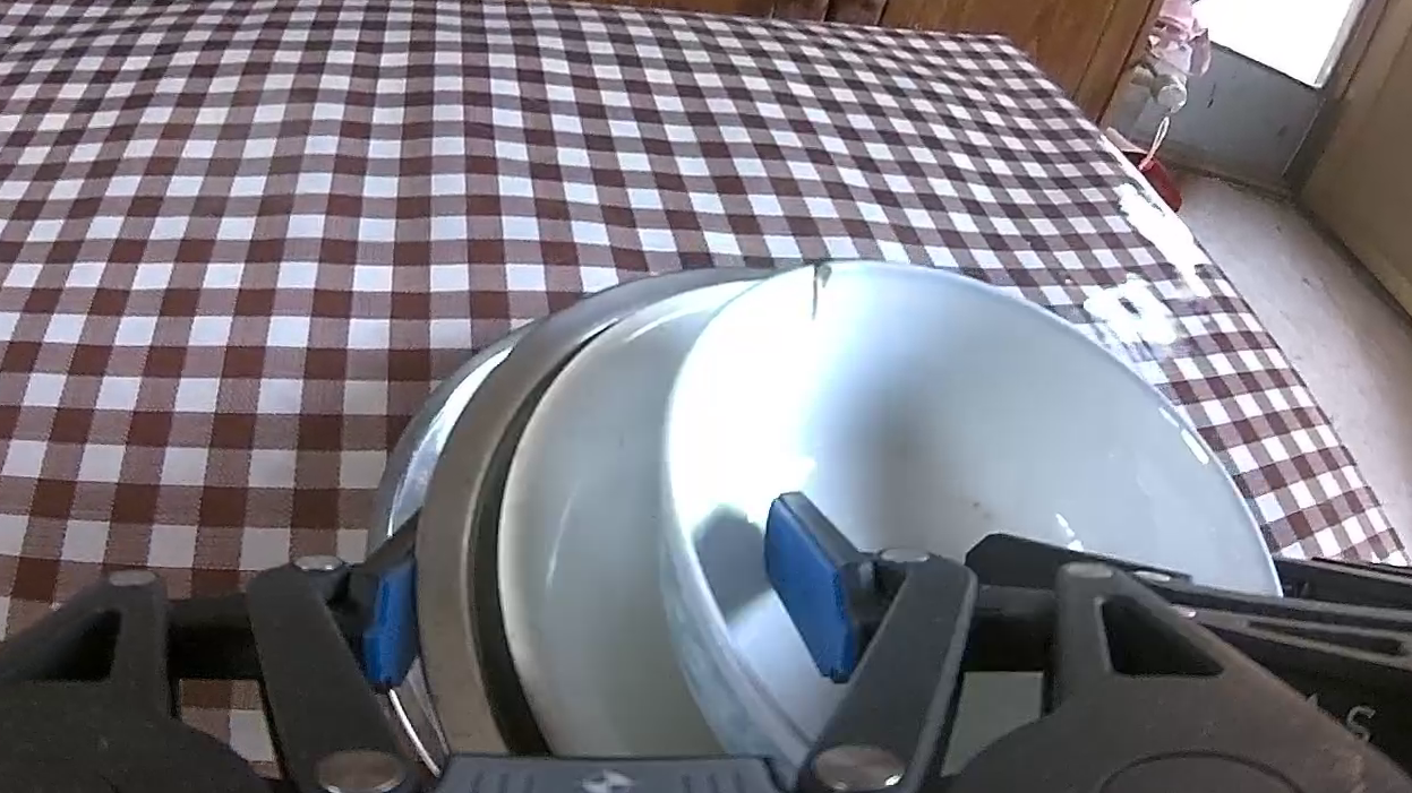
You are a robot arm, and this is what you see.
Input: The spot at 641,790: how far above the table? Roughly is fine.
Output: Approx. 7 inches.
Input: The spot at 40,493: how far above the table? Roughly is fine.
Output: Approx. 0 inches.
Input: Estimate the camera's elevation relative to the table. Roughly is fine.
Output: Approx. 9 inches.
